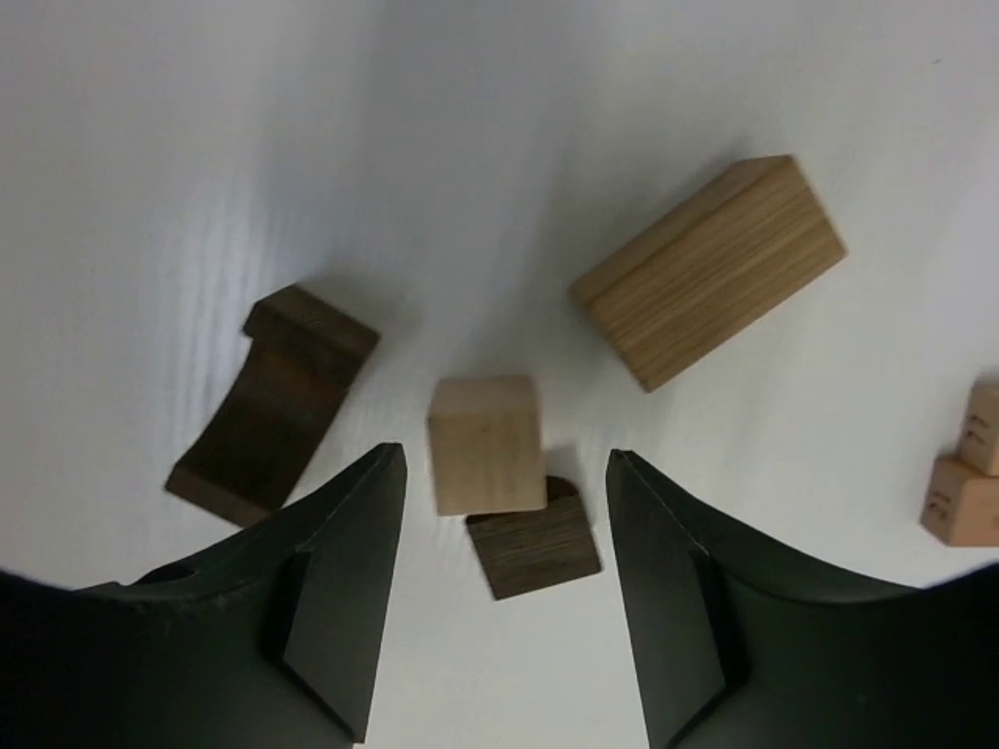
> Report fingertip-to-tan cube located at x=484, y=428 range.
About 1.3 centimetres straight-line.
